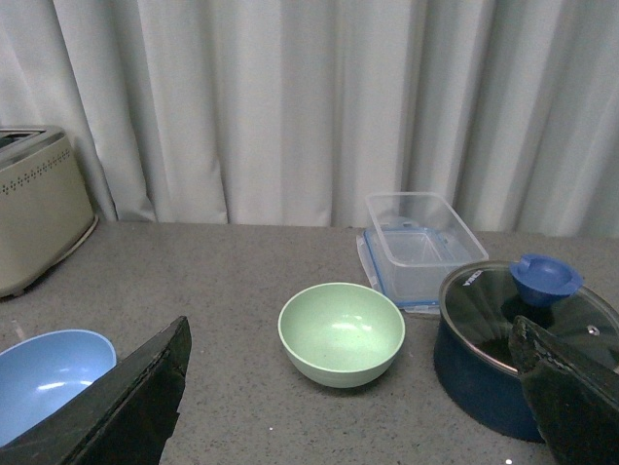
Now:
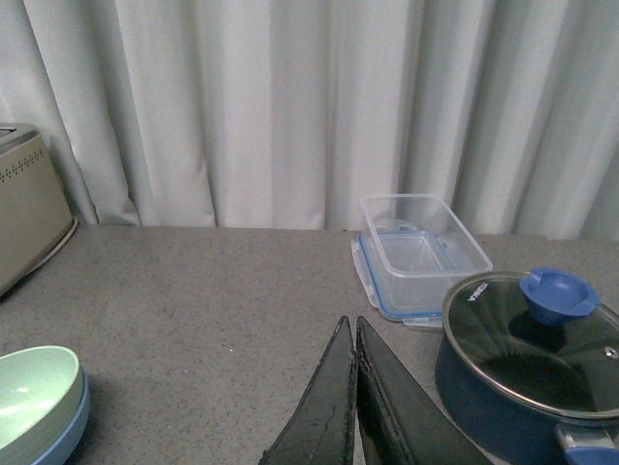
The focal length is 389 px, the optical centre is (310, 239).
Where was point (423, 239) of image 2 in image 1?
[426, 235]
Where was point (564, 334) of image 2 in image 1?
[552, 315]
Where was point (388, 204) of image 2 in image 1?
[392, 202]
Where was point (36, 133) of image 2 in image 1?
[63, 134]
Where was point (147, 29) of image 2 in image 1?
[168, 38]
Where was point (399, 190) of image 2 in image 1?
[402, 189]
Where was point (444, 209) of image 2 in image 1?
[445, 206]
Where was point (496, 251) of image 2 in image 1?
[495, 247]
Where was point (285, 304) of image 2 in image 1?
[294, 293]
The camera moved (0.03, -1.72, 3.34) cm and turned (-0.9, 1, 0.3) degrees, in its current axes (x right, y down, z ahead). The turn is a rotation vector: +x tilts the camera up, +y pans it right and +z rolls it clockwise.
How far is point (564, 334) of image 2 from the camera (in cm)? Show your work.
In image 1: (552, 315)
Lens distortion: small
Without the rotation = (552, 315) rotated by (0.9, -1, -0.3) degrees = (542, 307)
Disparity in y = 307 − 334 = -27 px
Pixels from centre = 307 − 239 = 68 px
Depth = (focal length × move down − pixels from centre × move ahead) ÷ disparity = (389 × (-1.72) − 68 × 3.34) ÷ (-27) = (-669.08 − 227.12) ÷ (-27) = -896.2 ÷ (-27) = 33.2 cm
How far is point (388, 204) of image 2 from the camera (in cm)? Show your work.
In image 1: (392, 202)
Lens distortion: small
Without the rotation = (392, 202) rotated by (0.9, -1, -0.3) degrees = (385, 196)
Disparity in y = 196 − 204 = -8 px, too small to triangulate
Estimated depth ≈ 63.6 cm
